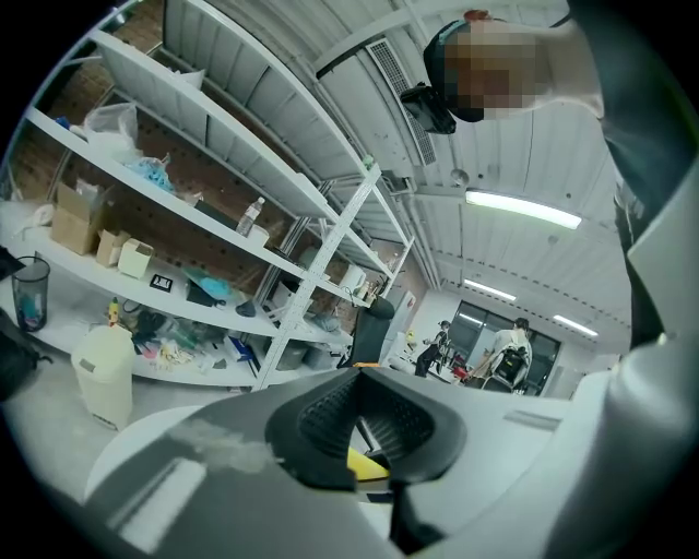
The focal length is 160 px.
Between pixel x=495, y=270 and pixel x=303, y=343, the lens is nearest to pixel x=303, y=343.
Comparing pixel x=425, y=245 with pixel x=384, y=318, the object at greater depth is pixel x=425, y=245.
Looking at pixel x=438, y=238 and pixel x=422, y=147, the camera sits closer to pixel x=422, y=147.
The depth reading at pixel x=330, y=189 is one hundred forty-eight centimetres.
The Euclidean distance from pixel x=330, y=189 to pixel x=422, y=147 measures ninety-eight centimetres.
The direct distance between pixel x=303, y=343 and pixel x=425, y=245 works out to two hundred fifty centimetres.
